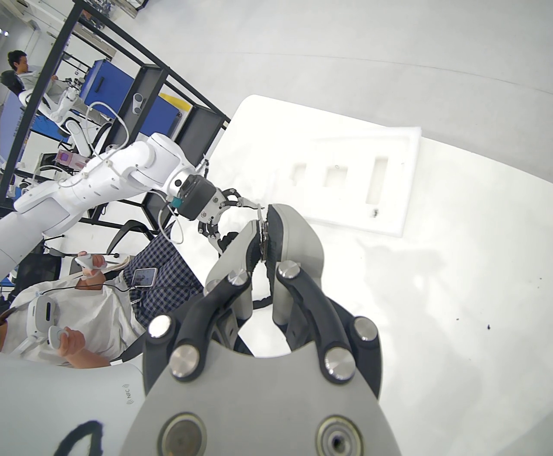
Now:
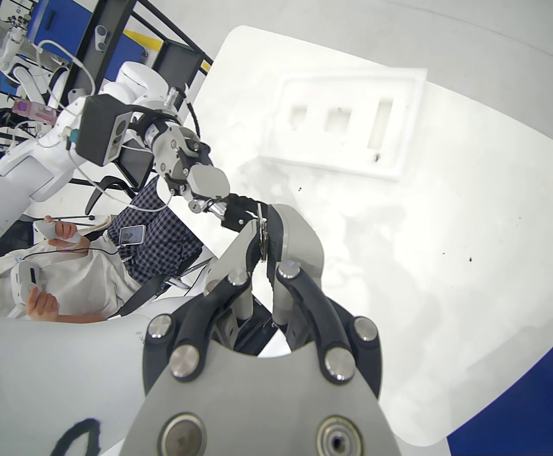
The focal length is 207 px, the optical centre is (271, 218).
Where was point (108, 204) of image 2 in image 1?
[132, 243]
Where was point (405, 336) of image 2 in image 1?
[416, 416]
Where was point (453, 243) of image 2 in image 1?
[466, 307]
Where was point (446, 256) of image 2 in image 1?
[459, 322]
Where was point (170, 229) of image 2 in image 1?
[179, 274]
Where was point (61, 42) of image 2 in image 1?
[108, 103]
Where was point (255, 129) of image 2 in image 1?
[261, 183]
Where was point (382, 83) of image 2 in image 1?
[377, 142]
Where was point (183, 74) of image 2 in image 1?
[207, 133]
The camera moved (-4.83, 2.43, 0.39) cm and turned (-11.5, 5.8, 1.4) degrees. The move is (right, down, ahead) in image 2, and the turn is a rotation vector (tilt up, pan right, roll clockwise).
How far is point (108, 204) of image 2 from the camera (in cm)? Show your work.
Same point in image 1: (132, 243)
Lens distortion: small
With the camera's turn undone = (132, 243) rotated by (11.5, -5.8, -1.4) degrees = (100, 205)
Disparity in x = 100 - 108 = -8 px, too small to triangulate
Depth by eye ≈ 184.1 cm
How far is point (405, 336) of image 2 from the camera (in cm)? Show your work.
Same point in image 1: (416, 416)
Lens distortion: too large to triangulate
Depth by eye ≈ 38.9 cm
